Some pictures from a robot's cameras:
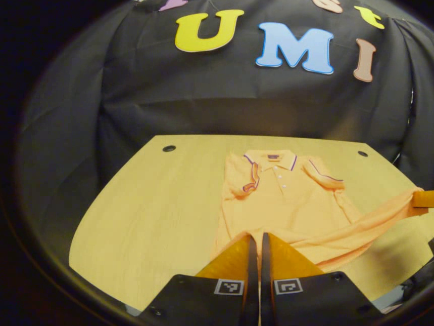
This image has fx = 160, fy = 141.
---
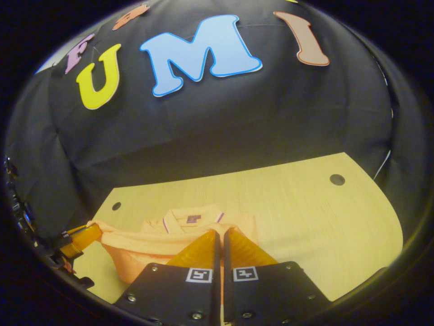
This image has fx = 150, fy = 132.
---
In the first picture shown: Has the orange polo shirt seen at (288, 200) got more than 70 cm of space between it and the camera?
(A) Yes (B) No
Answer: B
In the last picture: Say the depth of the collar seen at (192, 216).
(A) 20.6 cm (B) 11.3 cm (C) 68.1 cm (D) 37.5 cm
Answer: D
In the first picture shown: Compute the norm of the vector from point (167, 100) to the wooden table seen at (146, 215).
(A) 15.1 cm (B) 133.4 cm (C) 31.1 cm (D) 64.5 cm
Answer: D
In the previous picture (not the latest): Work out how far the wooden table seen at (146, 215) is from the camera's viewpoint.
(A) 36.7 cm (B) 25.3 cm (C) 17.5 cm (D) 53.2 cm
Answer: A
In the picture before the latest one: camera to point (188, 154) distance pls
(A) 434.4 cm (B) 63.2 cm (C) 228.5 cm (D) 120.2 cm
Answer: B
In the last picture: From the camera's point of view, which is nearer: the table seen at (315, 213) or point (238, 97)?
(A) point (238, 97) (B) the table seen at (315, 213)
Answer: B
